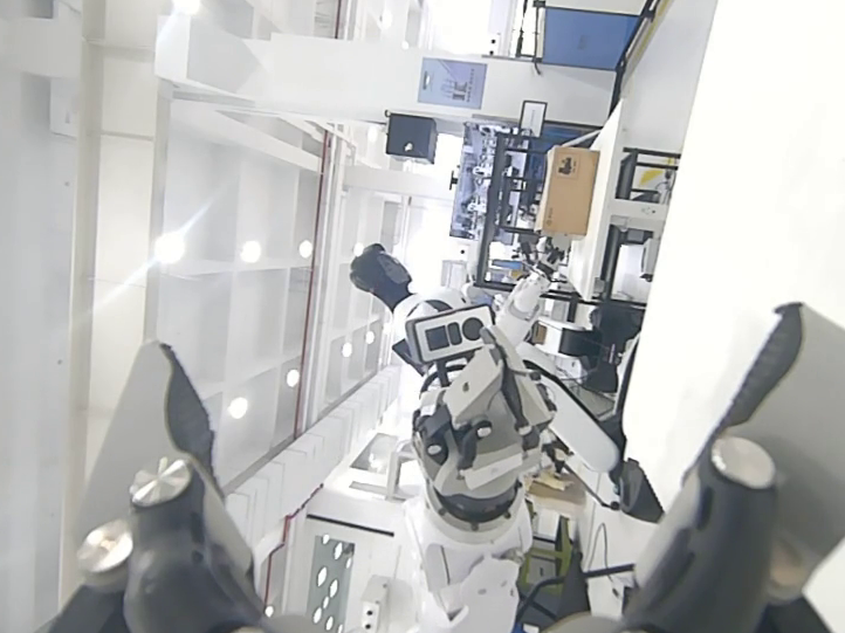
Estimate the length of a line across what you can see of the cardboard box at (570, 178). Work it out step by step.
True span ≈ 27.4 cm
Endpoints: (562, 234), (575, 147)
Span in the image = √((575 − 562)² + (234 − 147)²) = 88 px
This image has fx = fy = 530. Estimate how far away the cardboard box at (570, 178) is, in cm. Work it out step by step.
Distance from the camera = focal length × true span / span in the image = 530 × 27.4 / 88 = 165.0 cm
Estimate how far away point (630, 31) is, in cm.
398.5
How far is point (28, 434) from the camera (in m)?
3.938
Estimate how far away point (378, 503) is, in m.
5.851
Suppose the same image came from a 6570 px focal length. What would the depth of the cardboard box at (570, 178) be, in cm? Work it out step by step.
Distance from the camera = focal length × true span / span in the image = 6570 × 27.4 / 88 = 2045.7 cm
